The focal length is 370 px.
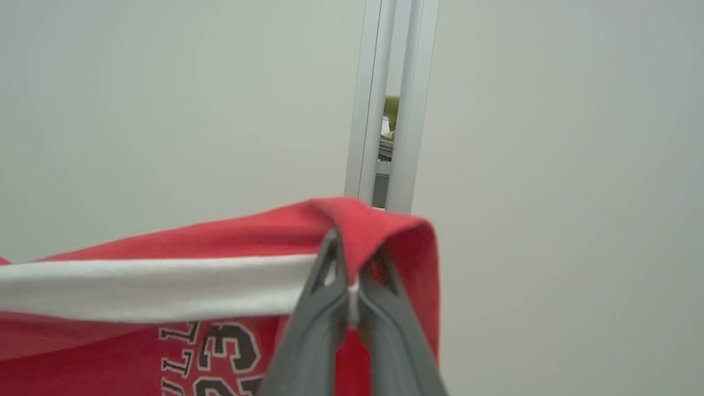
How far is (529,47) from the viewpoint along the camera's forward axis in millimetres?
443

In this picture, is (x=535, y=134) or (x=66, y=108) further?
(x=66, y=108)

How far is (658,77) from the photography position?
40.8cm

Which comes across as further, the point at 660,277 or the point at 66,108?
the point at 66,108

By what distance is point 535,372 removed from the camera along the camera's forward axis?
1.400 feet

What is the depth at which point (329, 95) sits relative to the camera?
490mm

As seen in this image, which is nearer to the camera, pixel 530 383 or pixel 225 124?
pixel 530 383

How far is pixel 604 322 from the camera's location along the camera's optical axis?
0.411 m

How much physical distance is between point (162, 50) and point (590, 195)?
0.592 m

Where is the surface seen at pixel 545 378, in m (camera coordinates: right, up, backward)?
(0.241, -0.222, -0.424)

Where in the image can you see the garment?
(64,372)

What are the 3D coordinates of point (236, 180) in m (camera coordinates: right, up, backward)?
(-0.160, 0.023, -0.524)

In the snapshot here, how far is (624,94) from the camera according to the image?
41.6 centimetres

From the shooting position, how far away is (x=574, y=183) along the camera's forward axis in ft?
1.397

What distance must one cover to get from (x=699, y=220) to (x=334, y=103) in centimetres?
44.3

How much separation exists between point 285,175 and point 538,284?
34.9 centimetres

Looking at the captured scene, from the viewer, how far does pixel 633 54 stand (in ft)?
1.365

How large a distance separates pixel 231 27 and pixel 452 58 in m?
0.291
